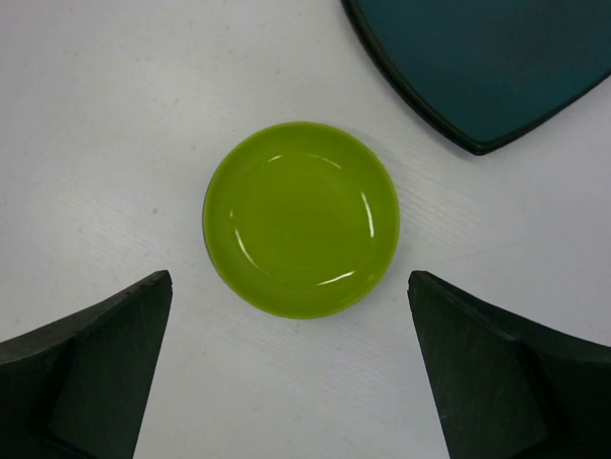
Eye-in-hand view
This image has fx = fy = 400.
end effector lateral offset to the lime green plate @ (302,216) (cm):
right by 1.1
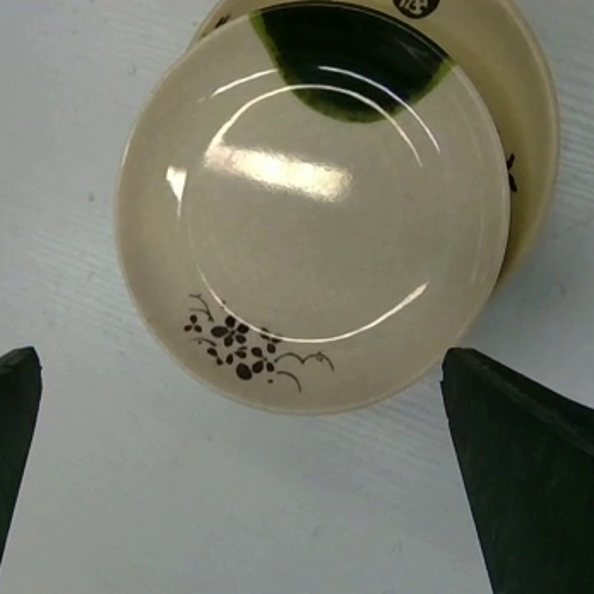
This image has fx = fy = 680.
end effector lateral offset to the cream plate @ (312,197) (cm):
right by 2.9
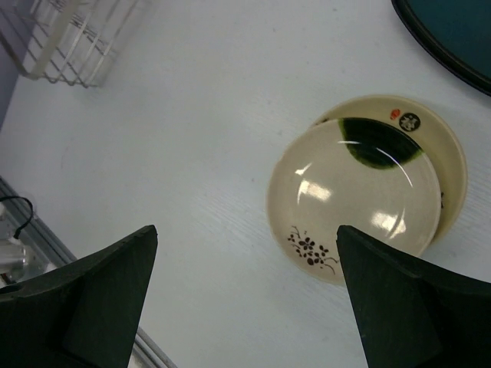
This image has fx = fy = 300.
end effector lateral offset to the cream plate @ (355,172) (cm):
right by 10.3
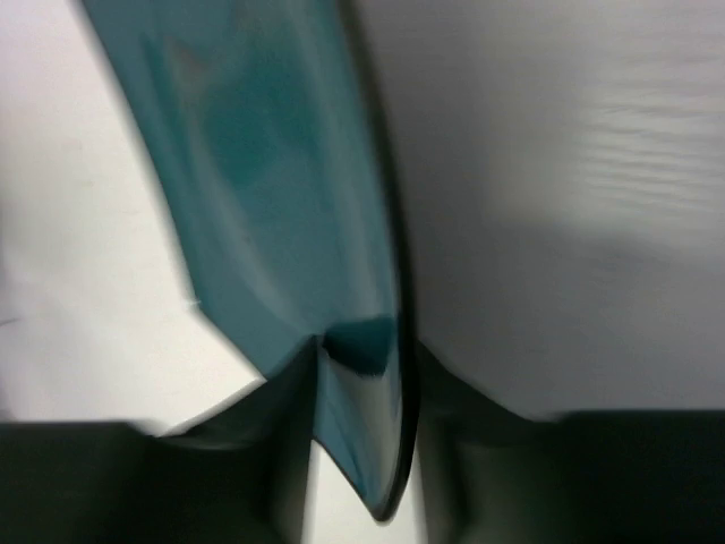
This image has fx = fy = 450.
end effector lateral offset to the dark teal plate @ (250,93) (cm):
left by 3.4
